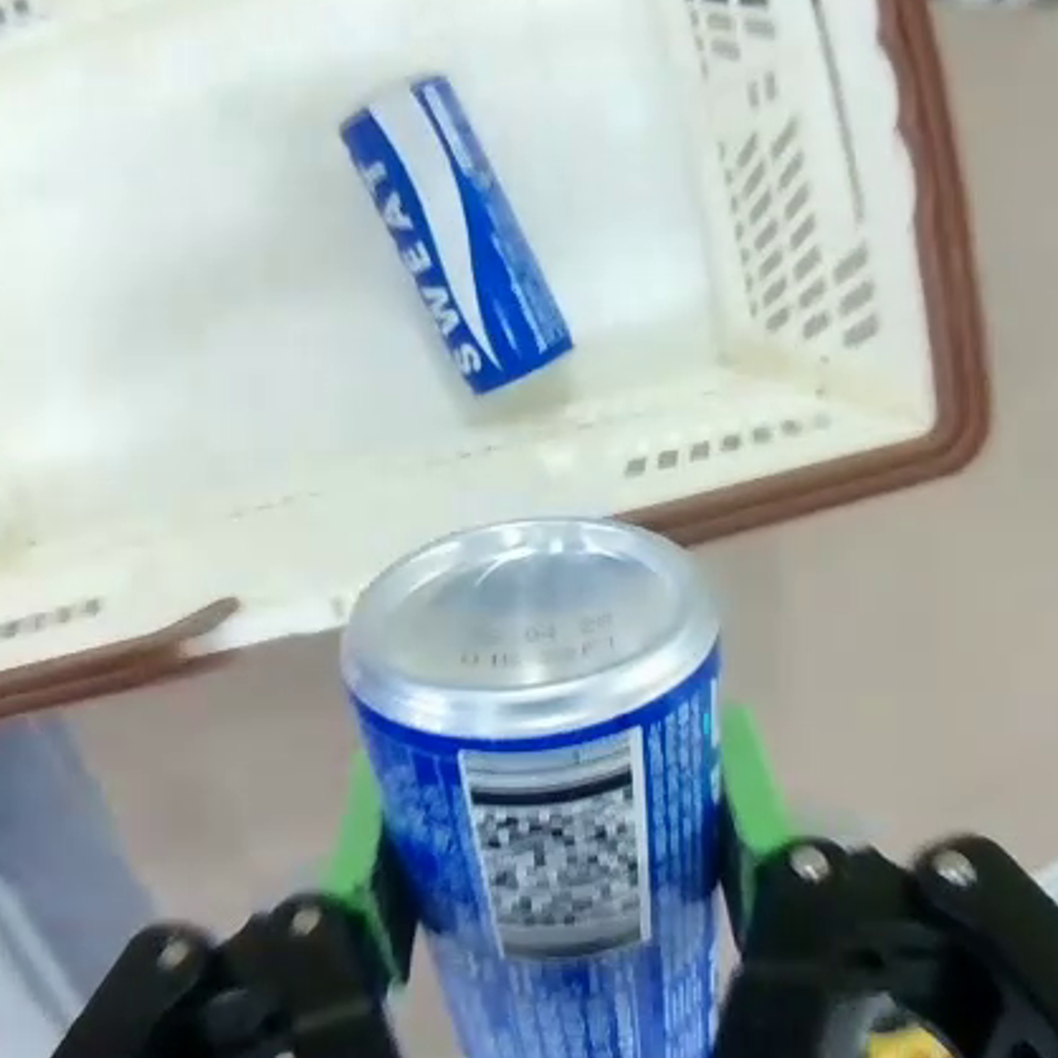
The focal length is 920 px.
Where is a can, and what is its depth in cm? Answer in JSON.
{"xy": [527, 666], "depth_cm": 10.6}
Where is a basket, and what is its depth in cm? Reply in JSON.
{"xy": [94, 401], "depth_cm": 39.2}
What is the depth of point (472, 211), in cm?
36.0
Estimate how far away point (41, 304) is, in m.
0.376
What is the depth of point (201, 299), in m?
0.390
